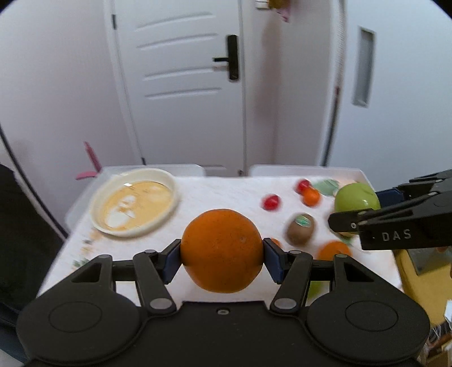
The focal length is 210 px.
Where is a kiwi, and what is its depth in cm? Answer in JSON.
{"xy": [300, 228], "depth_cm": 32.0}
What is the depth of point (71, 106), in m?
0.778
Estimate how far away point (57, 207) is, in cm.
75.0
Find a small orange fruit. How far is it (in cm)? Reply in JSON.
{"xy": [311, 195], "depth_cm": 39.5}
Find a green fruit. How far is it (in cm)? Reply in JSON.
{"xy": [353, 196], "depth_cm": 17.1}
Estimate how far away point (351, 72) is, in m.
0.353
